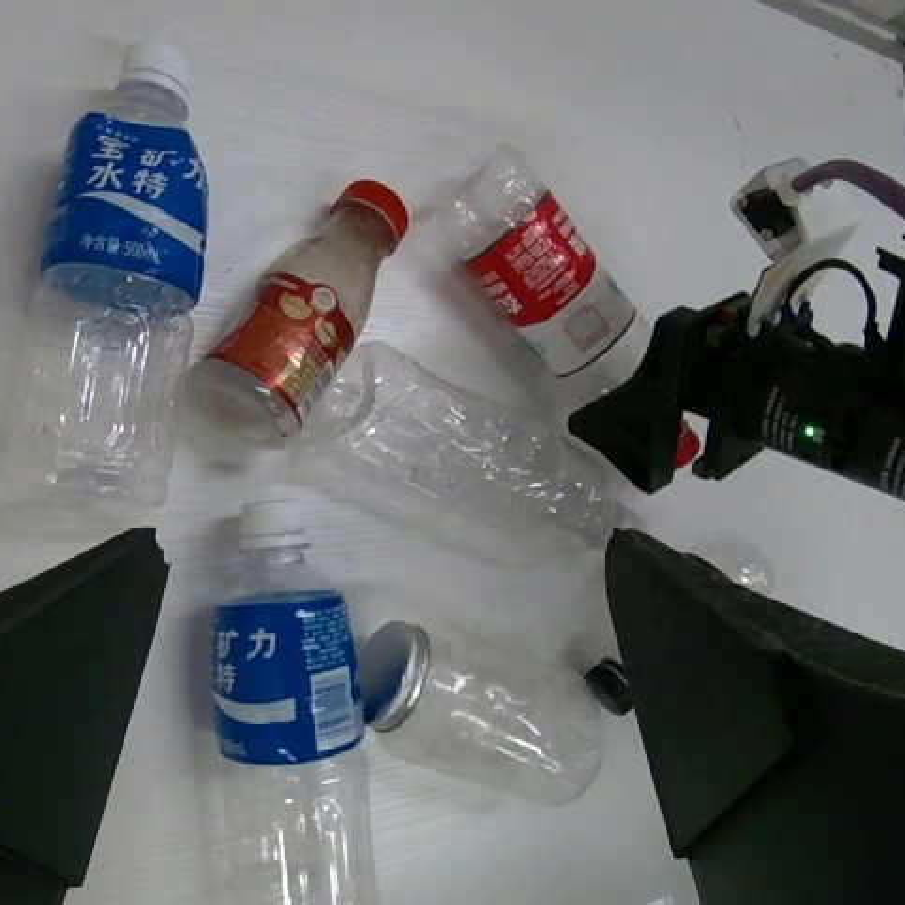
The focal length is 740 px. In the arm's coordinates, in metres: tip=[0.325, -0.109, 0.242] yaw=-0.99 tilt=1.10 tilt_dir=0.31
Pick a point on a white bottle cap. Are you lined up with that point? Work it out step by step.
White bottle cap: at (151, 61)
Spot straight below the gripper: (171, 559)
Gap right in the image ≈ -0.027 m
Gap up in the image ≈ 0.221 m
Image right, in the arm's axes = (cos(yaw), sin(yaw)) = (cos(-0.99), sin(-0.99)) = (0.549, -0.836)
Image up, in the arm's axes = (-sin(yaw), cos(yaw)) = (0.836, 0.549)
Move = gap right * image right + gap up * image up = -0.027 * (0.549, -0.836) + 0.221 * (0.836, 0.549) = (0.170, 0.144) m
Goal = tip + move = (0.325, -0.109) + (0.170, 0.144) = (0.495, 0.035) m
Distance to move = sqrt(0.170^2 + 0.144^2) = 0.223 m
Lined up (within 0.02 m)? 0.223 >= 0.02, so no
